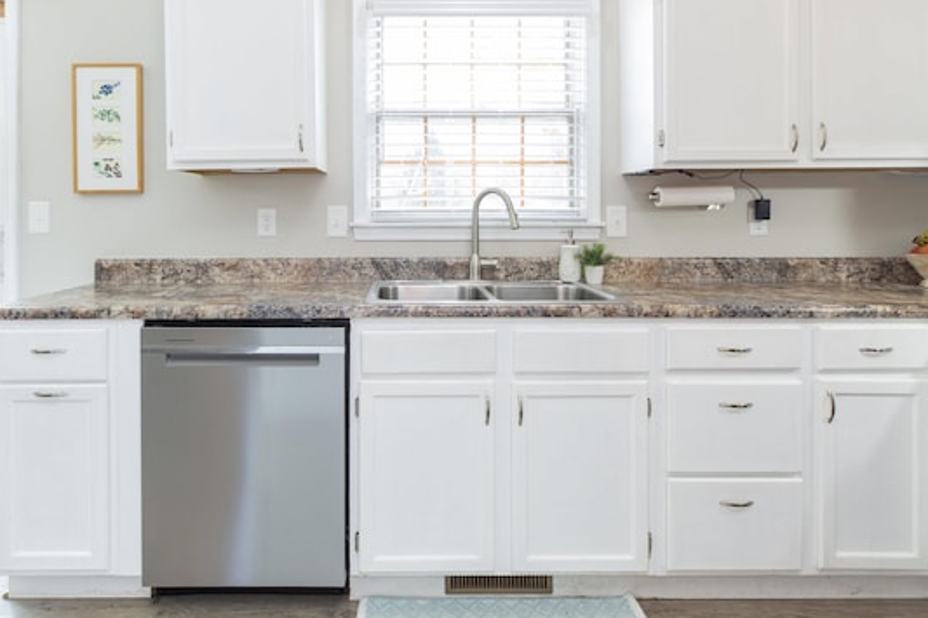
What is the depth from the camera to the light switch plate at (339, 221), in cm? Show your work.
Edge pixels: (338, 205), (338, 237)
Actual span across the view ≈ 13.2 cm
Span in the image = 237 - 205 = 32 px
Focal length ≈ 720 px
Distance from the camera = focal length * actual span / span in the image = 720 * 13.2 / 32 = 297.0 cm
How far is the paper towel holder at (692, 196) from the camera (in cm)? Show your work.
Edge pixels: (649, 196), (736, 196)
Actual span across the view ≈ 33.6 cm
Span in the image = 736 - 649 = 87 px
Distance from the camera = focal length * actual span / span in the image = 720 * 33.6 / 87 = 278.1 cm
